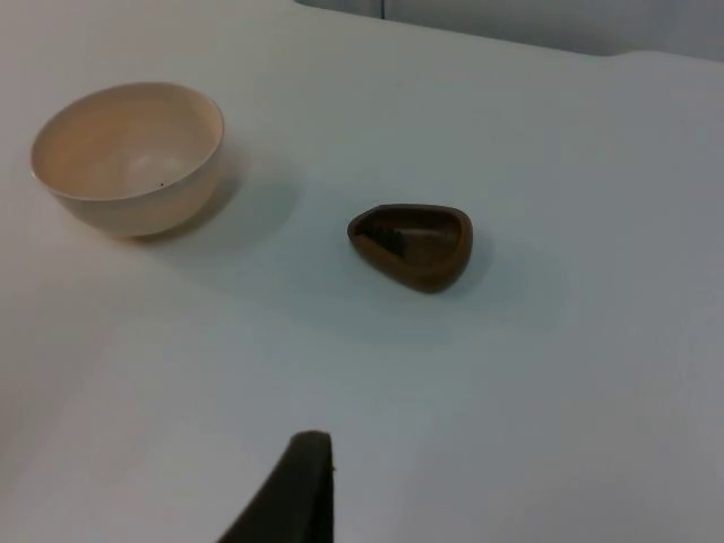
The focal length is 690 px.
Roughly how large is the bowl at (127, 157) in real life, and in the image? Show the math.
True size ≈ 14.1 cm
Edge pixels: (31, 159), (218, 159)
Size in pixels = 218 - 31 = 187 px
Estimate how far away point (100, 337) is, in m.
0.49
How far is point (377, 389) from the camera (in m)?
0.45
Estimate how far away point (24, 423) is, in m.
0.45
